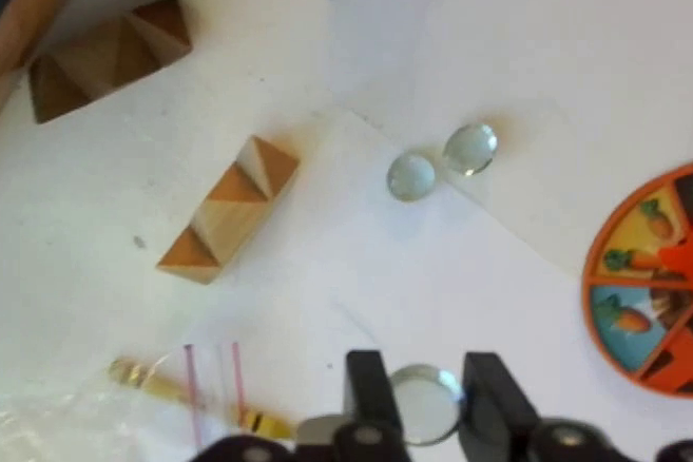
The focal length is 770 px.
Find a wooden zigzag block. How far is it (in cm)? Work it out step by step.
Pixel: (233, 211)
Opposite edges: (183, 278), (279, 149)
Span in pixels = √((279 − 183)² + (278 − 149)²) = 161 px
Physical span ≈ 6.1 cm
Depth = focal length × physical span / span in pixels = 770 × 6.1 / 161 = 29.2 cm
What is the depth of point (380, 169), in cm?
29.6
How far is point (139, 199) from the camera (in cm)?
30.6
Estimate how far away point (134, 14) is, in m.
0.265
